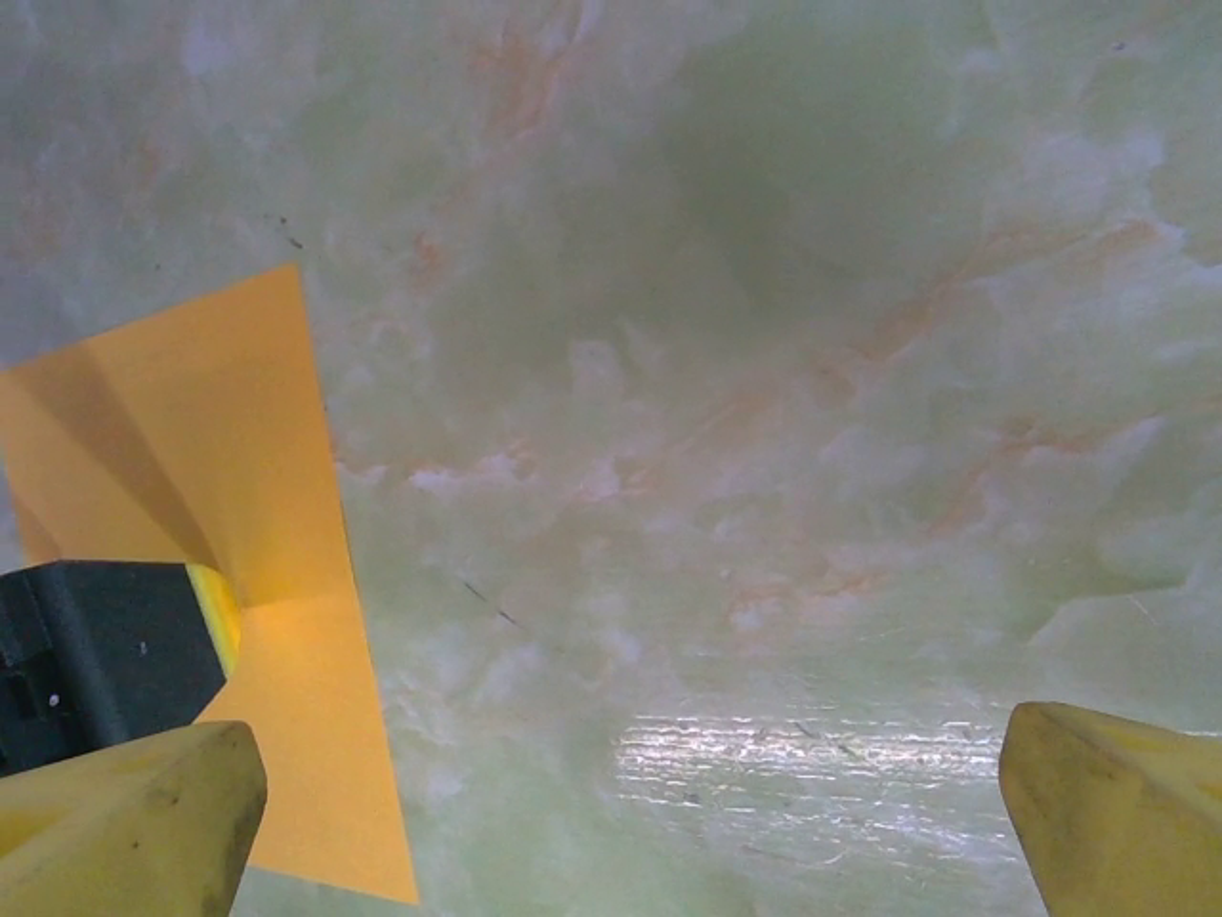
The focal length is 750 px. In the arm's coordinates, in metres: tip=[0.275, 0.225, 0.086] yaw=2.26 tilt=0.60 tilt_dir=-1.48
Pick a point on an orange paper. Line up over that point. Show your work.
Orange paper: at (167, 438)
Going straight down, the gripper lands at: (799, 594)
Gap right in the picture ≈ -0.218 m
Gap up in the picture ≈ 0.029 m
Picture right, in the arm's axes = (cos(yaw), sin(yaw)) = (cos(2.26), sin(2.26)) = (-0.636, 0.772)
Picture up, in the arm's axes = (-sin(yaw), cos(yaw)) = (-0.772, -0.636)
Move = gap right * picture right + gap up * picture up = -0.218 * (-0.636, 0.772) + 0.029 * (-0.772, -0.636) = (0.116, -0.187) m
Target = tip + move = (0.275, 0.225) + (0.116, -0.187) = (0.391, 0.038) m
Distance to move = sqrt(0.116^2 + (-0.187)^2) = 0.220 m
Lined up to begin with (within 0.02 m)? 0.220 >= 0.02, so no
